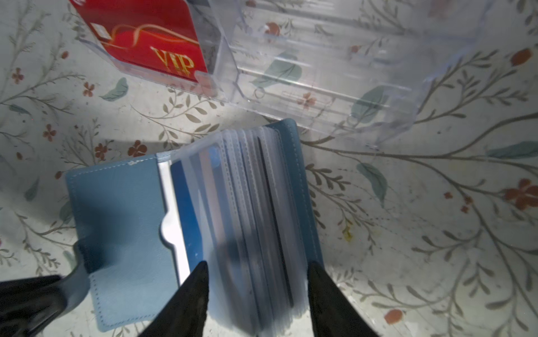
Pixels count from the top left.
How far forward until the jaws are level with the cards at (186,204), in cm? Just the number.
3
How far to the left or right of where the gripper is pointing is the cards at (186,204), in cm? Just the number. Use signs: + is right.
-4
